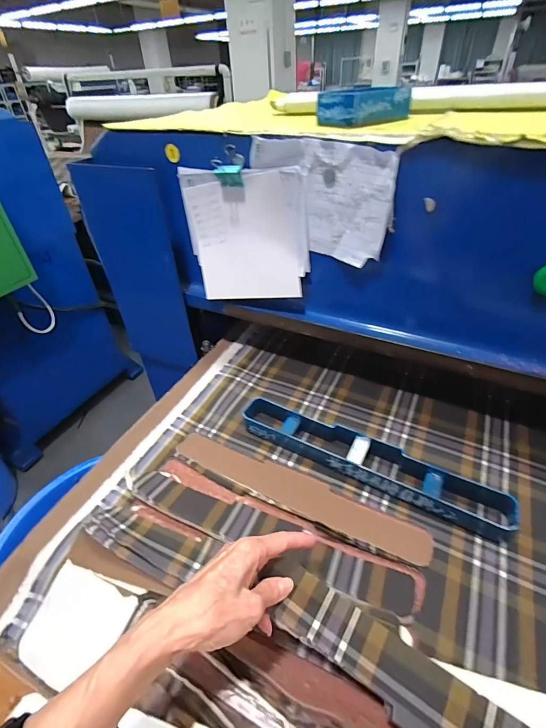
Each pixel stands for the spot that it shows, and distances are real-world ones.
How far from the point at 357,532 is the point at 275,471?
13.4 centimetres

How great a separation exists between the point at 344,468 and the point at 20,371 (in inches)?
63.41

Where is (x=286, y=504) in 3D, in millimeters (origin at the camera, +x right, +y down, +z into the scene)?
(18, 183, 467)

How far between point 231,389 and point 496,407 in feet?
1.434

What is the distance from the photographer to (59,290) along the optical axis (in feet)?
5.168

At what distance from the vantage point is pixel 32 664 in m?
0.369

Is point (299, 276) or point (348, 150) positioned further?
point (299, 276)

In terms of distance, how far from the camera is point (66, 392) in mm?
1750

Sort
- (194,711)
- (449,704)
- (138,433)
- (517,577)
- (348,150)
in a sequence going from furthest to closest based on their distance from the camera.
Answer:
(138,433) > (348,150) > (517,577) > (194,711) > (449,704)

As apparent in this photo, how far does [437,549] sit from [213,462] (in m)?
0.306

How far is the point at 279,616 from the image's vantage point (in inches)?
12.59

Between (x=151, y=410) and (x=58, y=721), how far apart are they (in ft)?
1.379

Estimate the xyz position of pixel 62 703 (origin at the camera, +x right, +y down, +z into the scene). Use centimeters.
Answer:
(-13.0, 21.0, 22.1)

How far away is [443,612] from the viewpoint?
14.41 inches

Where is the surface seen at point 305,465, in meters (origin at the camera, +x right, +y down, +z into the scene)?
(0.047, 0.145, 0.510)

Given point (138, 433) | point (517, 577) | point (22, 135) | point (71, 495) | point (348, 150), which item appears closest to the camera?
point (517, 577)

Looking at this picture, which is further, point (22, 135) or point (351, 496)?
point (22, 135)

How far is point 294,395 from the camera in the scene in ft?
2.017

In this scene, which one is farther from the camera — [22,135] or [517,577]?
[22,135]

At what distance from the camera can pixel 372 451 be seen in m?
0.503

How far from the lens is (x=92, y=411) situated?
6.376 ft

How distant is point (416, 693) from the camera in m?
0.280

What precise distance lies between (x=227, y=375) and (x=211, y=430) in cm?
12.6
